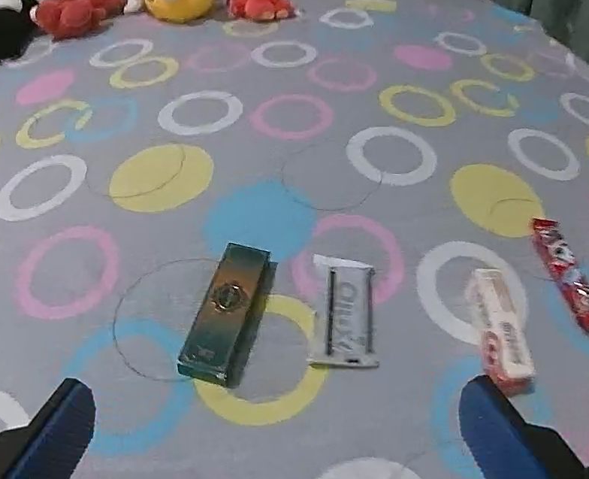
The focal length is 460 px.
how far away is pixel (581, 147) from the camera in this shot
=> Pixel (581, 147) appears at a camera distance of 55.2 centimeters.
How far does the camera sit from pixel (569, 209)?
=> Looking through the camera, pixel (569, 209) is about 45.7 centimeters away.
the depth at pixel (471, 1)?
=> Looking through the camera, pixel (471, 1) is about 98.0 centimeters away.
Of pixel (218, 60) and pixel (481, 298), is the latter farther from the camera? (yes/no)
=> no
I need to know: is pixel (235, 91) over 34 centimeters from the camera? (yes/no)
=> yes
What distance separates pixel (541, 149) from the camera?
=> From the viewpoint of this photo, pixel (541, 149) is 53.6 centimeters away.
